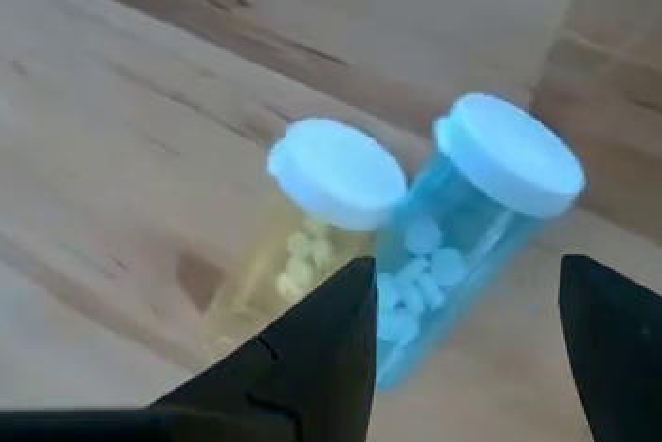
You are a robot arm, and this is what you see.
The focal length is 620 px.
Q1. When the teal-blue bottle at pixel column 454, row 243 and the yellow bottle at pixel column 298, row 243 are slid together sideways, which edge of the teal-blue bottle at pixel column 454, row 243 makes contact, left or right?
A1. Left.

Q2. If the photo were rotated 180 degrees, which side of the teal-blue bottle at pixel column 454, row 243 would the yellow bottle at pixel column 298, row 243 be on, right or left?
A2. Right.

